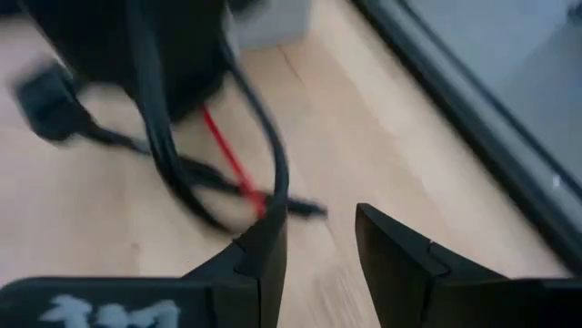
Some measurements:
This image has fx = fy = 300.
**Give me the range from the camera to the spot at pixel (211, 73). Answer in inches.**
About 6.1 inches

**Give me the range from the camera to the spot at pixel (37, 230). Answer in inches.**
About 8.5 inches

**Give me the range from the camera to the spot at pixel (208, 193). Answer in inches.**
About 9.4 inches

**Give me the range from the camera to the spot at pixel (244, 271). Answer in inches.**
About 2.3 inches

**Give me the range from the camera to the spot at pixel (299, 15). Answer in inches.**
About 12.3 inches

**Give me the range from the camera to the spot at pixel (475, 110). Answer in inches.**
About 11.1 inches

